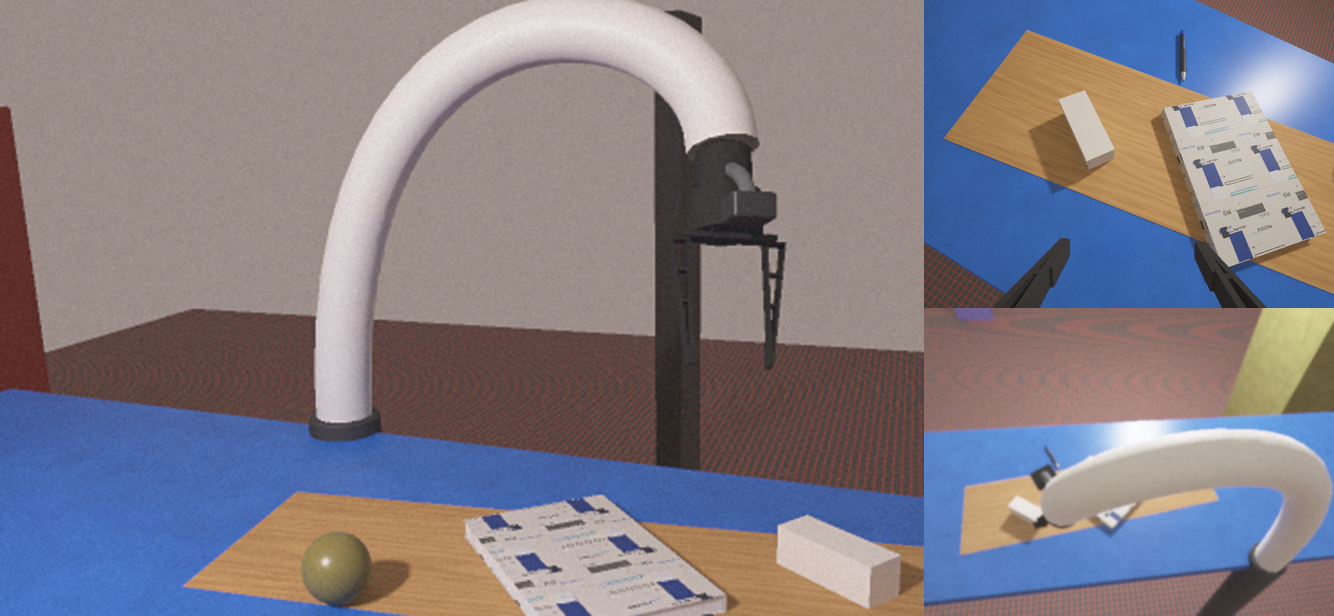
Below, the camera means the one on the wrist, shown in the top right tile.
Give me the range from the camera to the book located at <1239, 178>. [cm] Roughly is fine. Number only.
28

How far is the book located at <1239, 178> away from the pen located at <1183, 54>? [cm] Roughly is fine. Number only.
21

how far away is the pen located at <1183, 54> from the camera in this shot
[cm] Roughly is fine. Number only.
35

What's the depth to the point at <1209, 119>? [cm] Roughly is fine. Number only.
30

